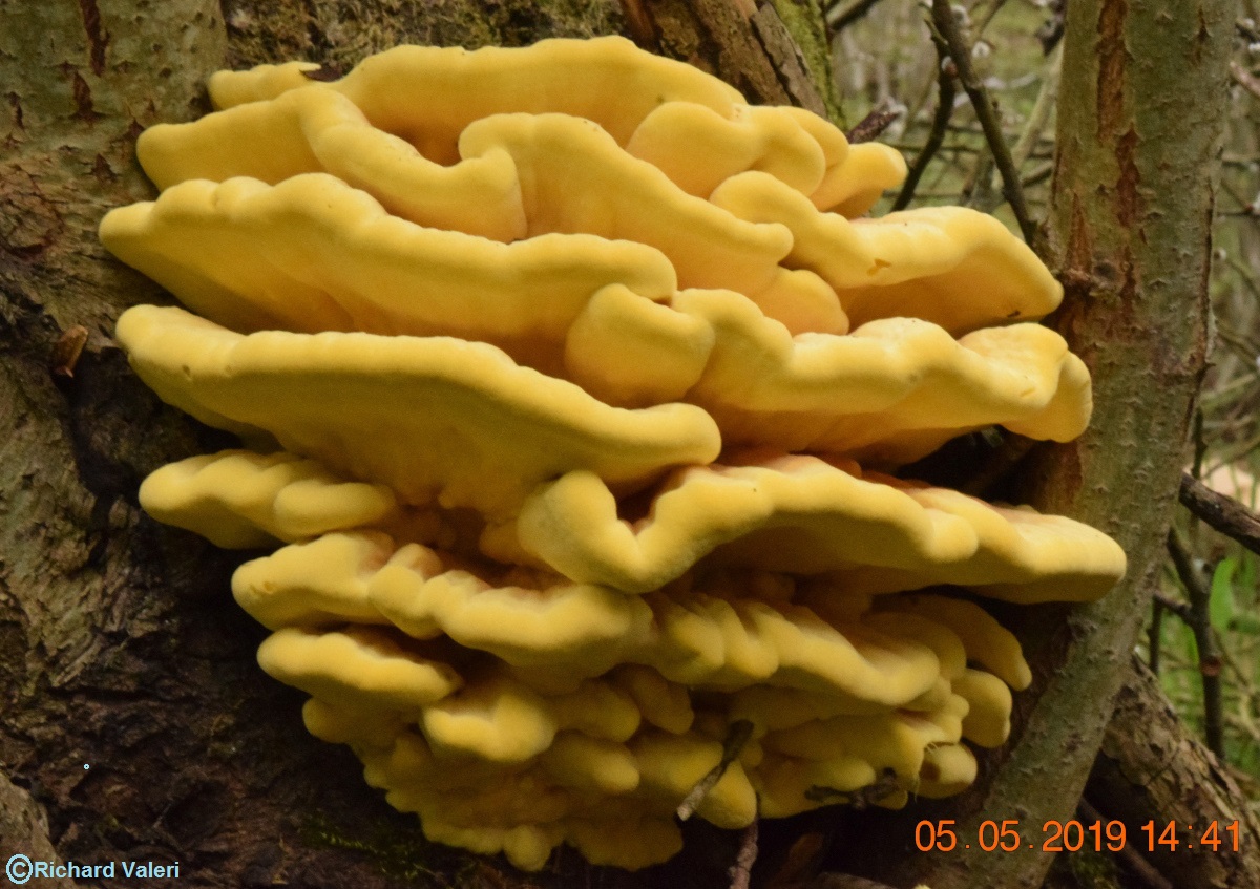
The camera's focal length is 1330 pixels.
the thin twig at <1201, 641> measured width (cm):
1.0
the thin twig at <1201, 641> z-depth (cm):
76.4
